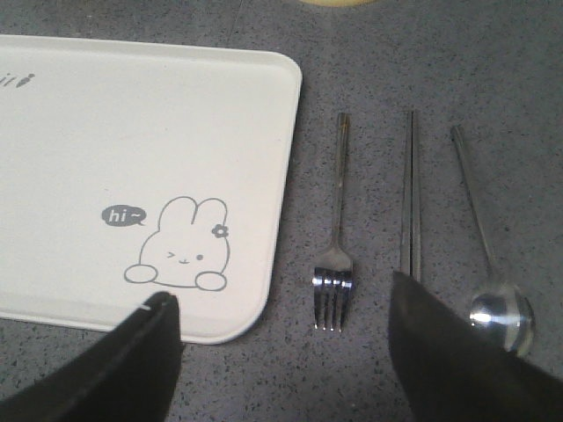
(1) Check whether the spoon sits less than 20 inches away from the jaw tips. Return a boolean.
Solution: true
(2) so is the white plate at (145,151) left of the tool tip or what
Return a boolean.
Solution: true
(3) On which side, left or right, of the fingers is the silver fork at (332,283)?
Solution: right
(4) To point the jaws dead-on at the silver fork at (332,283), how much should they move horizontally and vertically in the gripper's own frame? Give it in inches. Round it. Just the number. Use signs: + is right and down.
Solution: [1, 3]
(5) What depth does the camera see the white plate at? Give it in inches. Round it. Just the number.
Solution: 14
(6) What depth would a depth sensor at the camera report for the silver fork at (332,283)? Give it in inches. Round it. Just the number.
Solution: 11
